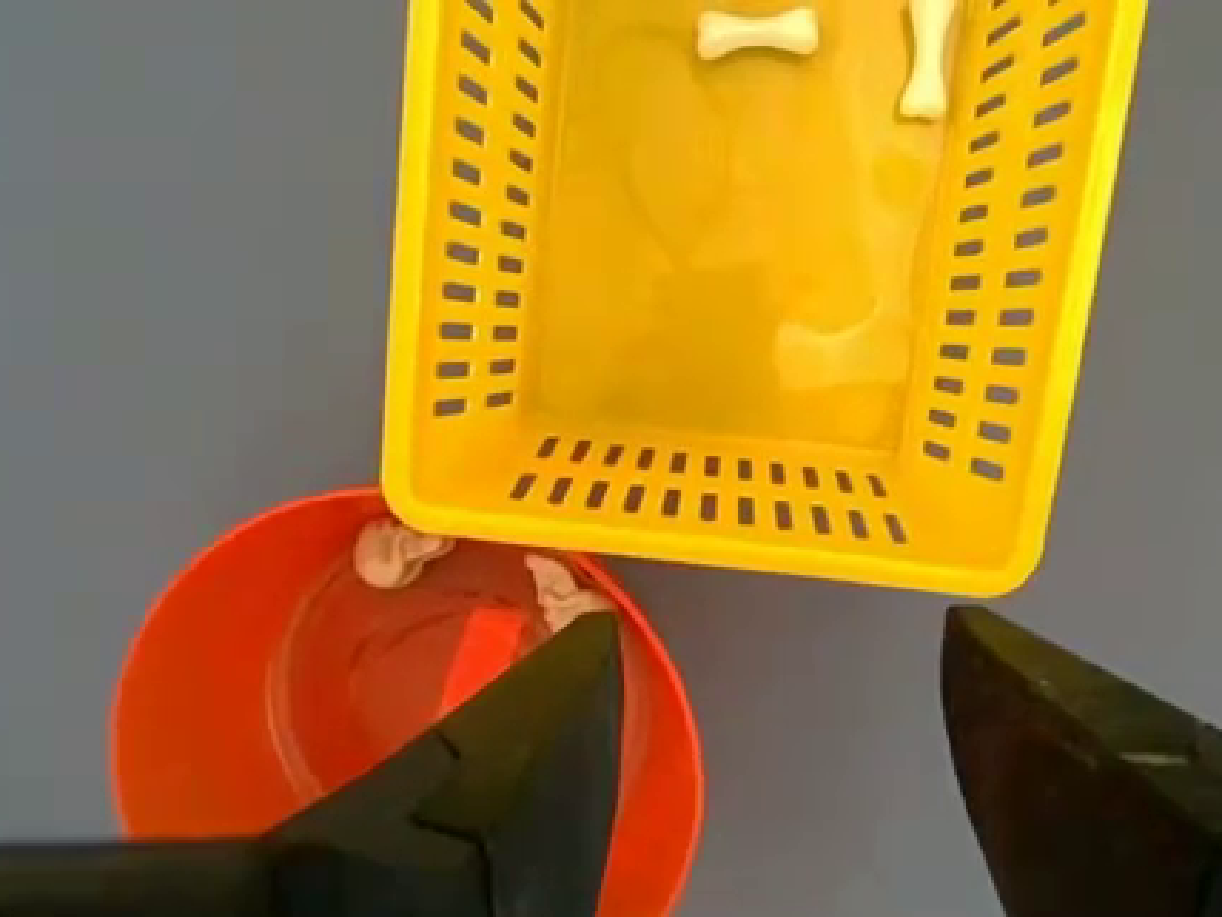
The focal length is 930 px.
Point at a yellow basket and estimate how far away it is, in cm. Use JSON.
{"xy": [739, 308], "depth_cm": 20.3}
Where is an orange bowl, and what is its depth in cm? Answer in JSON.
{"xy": [297, 670], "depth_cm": 21.8}
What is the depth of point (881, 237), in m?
0.20
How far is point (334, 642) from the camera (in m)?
0.22
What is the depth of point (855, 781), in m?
0.22
